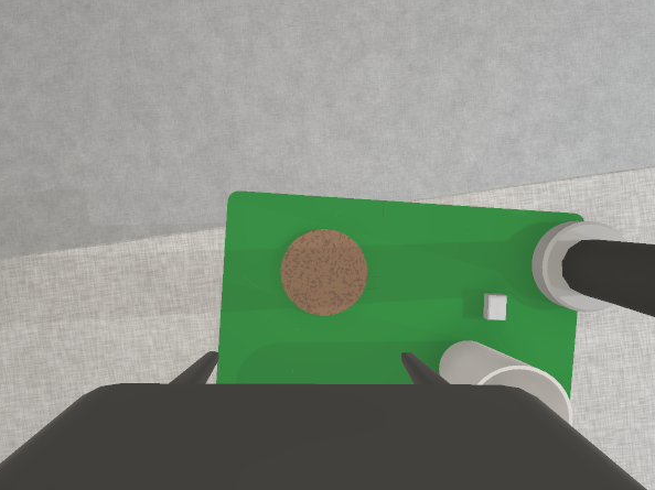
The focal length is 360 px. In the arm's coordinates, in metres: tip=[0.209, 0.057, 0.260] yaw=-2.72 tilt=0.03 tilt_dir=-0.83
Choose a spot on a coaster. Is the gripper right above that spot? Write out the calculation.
Coaster: pixel (323, 272)
Where the gripper would land: (312, 265)
Error right in the image ~ 0.011 m
Error up in the image ~ -0.007 m
Image right, in the arm's axes = (cos(yaw), sin(yaw)) = (cos(-2.72), sin(-2.72)) = (-0.912, -0.409)
Image up, in the arm's axes = (-sin(yaw), cos(yaw)) = (0.409, -0.912)
Move = error right * image right + error up * image up = 0.011 * (-0.912, -0.409) + (-0.007) * (0.409, -0.912) = (-0.013, 0.002) m
Goal = tip + move = (0.209, 0.057) + (-0.013, 0.002) = (0.196, 0.059) m
Length of the move = sqrt((-0.013)**2 + 0.002**2) = 0.013 m
Lined up (within 0.02 m)? 0.013 < 0.02, so yes
